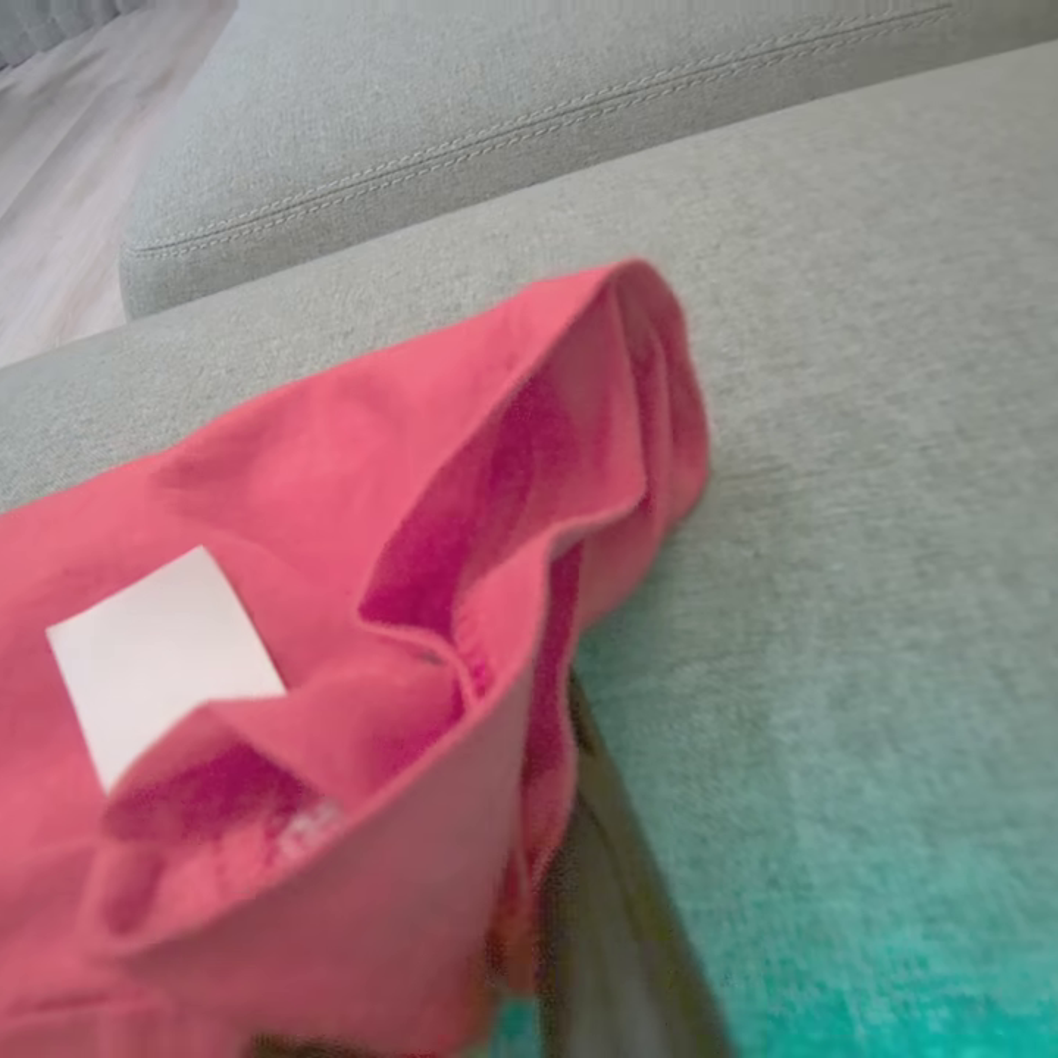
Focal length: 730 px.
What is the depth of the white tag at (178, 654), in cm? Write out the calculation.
Actual span ~ 2.5 cm
Endpoints: (75, 711), (247, 617)
Span in pixels = sqrt((247 - 75)**2 + (711 - 617)**2) = 196 px
Distance = focal length * actual span / span in pixels = 730 * 2.5 / 196 = 9.3 cm
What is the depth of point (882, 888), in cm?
7.7
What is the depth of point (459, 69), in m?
0.35
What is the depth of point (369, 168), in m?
0.35
